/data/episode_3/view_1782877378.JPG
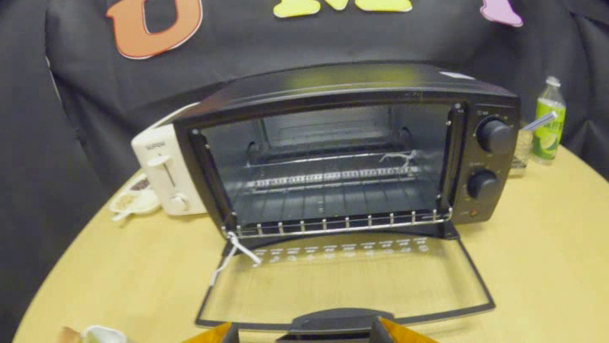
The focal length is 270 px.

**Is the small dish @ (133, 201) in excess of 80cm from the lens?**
no

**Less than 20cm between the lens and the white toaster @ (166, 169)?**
no

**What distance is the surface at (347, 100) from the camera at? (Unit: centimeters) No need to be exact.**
21

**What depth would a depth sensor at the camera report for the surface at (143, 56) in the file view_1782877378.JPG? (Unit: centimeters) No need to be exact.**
57

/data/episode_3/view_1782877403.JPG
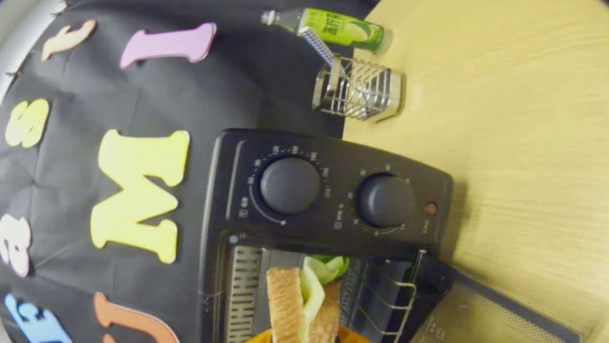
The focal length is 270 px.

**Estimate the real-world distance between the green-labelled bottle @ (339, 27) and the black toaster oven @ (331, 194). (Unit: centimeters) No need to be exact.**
34

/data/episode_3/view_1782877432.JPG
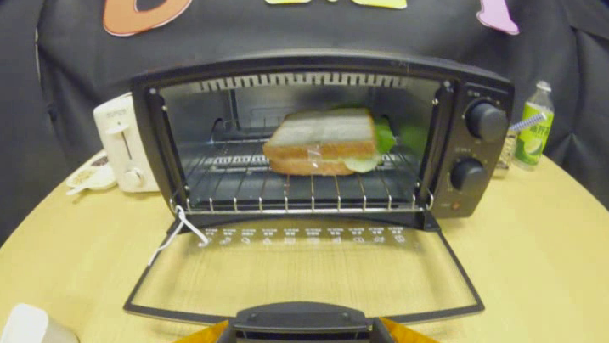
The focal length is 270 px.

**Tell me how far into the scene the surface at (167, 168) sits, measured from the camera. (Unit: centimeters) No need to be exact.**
24

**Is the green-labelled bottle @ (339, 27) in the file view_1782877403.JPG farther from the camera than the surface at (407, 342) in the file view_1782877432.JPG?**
yes

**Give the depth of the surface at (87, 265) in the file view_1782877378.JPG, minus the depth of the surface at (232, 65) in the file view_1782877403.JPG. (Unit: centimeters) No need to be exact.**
-35

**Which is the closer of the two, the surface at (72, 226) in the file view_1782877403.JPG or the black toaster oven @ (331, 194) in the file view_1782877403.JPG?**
black toaster oven @ (331, 194) in the file view_1782877403.JPG

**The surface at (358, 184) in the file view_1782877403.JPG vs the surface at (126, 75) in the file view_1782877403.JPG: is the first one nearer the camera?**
yes

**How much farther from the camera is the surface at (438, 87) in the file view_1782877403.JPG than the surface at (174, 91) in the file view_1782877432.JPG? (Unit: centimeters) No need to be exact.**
6

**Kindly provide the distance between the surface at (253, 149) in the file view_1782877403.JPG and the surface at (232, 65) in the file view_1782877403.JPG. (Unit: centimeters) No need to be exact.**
64

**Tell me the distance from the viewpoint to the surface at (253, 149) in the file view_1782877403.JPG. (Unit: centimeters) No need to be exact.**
14

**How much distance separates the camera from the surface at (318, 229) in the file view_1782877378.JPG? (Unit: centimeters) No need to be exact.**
29

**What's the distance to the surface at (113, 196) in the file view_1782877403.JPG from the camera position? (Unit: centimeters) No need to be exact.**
59

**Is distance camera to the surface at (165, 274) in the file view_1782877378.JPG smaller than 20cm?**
no

